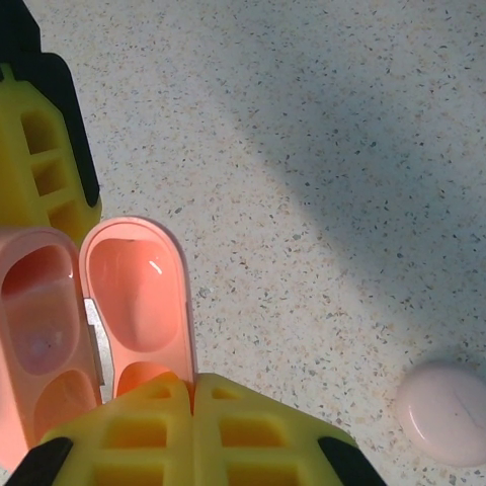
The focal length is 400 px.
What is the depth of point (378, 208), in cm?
25.5
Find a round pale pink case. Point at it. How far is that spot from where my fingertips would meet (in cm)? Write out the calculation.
Where the fingertips would meet: at (193, 394), depth ≈ 9.3 cm
Round pale pink case: at (453, 413), depth ≈ 19.5 cm
Forward = object depth − fingertip depth = 19.5 − 9.3 = 10.2 cm
Right of the fingertips ≈ 13.0 cm
Down from the fingertips ≈ 4.8 cm
Distance = √(forward² + right² + down²) = √(10.2² + 13.0² + 4.8²) = 17.2 cm
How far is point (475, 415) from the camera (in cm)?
19.2
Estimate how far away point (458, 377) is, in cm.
20.0
